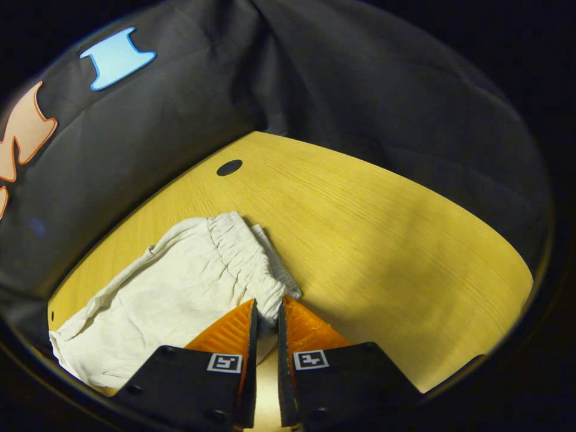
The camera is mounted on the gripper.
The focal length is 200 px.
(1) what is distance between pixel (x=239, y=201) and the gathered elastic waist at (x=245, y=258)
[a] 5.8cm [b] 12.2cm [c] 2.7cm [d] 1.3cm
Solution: b
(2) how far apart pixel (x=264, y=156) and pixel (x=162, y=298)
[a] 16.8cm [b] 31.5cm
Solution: b
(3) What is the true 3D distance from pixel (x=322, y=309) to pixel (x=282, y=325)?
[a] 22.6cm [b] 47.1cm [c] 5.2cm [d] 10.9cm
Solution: c
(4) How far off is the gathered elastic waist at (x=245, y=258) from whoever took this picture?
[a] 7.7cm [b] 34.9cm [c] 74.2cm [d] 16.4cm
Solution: d
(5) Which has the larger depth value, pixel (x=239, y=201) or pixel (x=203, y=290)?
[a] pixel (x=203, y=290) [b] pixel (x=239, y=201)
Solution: b
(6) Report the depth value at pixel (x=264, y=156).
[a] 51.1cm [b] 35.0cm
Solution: b
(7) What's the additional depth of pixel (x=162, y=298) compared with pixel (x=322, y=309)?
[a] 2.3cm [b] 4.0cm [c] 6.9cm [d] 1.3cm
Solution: a
